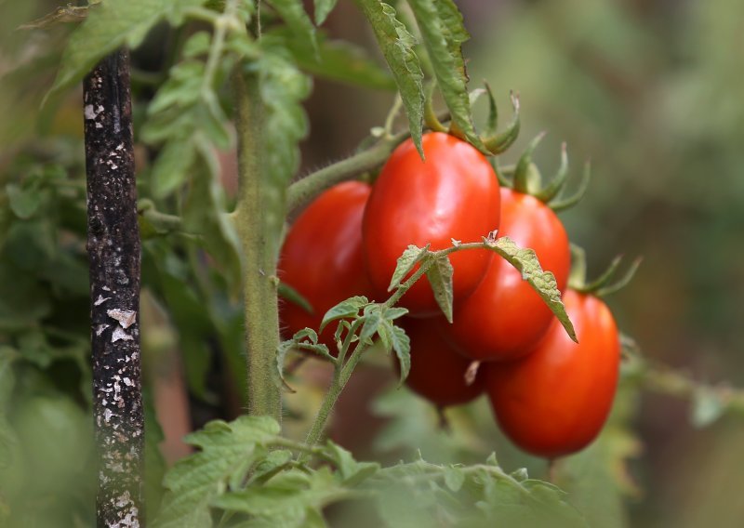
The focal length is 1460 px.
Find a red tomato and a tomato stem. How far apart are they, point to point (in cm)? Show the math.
Red tomato: pixel (431, 214), depth ≈ 51.2 cm
Tomato stem: pixel (258, 254), depth ≈ 47.0 cm
Offset in the image plane ≈ 6.0 cm
Depth offset = 51.2 - 47.0 = 4.2 cm
Total distance = sqrt(offset in the image plane^2 + depth offset^2) = sqrt(6.0^2 + 4.2^2) = 7.3 cm
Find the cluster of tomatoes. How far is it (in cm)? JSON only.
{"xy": [483, 291], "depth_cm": 54.2}
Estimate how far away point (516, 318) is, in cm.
54.1
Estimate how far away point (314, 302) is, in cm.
56.6
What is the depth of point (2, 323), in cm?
55.1
